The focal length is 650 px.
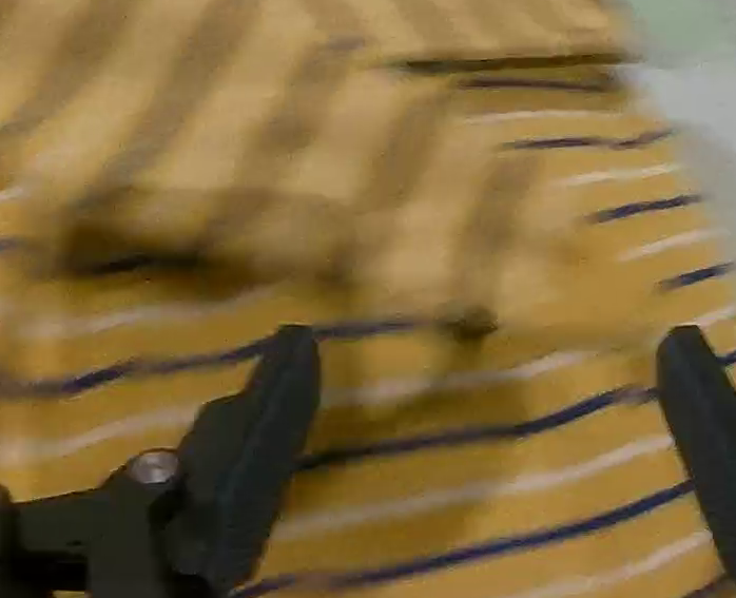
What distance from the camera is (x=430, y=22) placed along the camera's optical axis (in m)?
0.285

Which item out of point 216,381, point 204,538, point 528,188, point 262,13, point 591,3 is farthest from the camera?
point 591,3

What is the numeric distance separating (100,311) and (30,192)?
4.6 cm

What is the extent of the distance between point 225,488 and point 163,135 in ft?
0.496

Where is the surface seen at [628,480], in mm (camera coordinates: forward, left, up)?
(205, -86, -66)

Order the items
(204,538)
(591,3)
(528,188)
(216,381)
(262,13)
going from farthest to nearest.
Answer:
(591,3) → (528,188) → (262,13) → (216,381) → (204,538)

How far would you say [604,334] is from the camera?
24.0 centimetres

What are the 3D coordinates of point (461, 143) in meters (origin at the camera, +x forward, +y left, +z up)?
(0.269, -0.039, 0.066)

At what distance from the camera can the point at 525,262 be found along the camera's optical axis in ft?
0.811

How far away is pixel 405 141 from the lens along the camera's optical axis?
0.254m

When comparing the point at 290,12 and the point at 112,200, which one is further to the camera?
the point at 290,12

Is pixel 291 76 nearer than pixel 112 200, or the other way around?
pixel 112 200

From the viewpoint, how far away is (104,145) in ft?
0.657

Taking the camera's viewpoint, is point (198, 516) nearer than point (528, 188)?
Yes

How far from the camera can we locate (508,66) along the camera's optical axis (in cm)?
29.4

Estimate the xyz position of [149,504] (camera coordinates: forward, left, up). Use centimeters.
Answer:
(8.2, 3.0, -2.9)

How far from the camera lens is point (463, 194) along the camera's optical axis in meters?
0.255

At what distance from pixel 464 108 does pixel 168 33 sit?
0.136m

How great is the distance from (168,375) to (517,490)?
0.382 feet

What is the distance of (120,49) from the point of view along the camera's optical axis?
20.7 centimetres

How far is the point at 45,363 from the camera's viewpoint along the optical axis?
186 millimetres

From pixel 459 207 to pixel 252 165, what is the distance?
0.084 meters

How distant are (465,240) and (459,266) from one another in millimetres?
14
